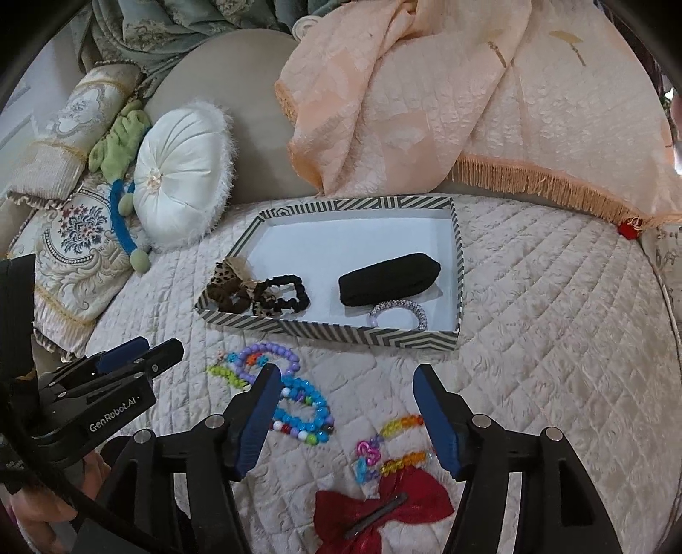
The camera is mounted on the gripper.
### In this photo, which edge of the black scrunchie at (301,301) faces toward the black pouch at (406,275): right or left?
Right.

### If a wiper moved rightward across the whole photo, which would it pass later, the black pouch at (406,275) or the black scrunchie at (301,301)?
The black pouch.

